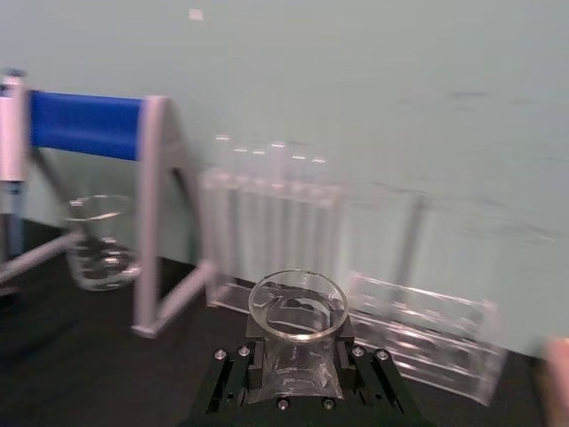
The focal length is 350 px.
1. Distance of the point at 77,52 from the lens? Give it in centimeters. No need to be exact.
Looks like 50 cm.
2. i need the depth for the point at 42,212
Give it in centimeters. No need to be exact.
It's roughly 67 cm from the lens.
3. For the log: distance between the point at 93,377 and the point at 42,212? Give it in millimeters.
Around 444 mm, point to point.
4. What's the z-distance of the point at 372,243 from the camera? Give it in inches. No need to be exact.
I'd estimate 17 in.
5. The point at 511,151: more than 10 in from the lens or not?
Yes.
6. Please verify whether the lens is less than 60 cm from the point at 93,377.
Yes.
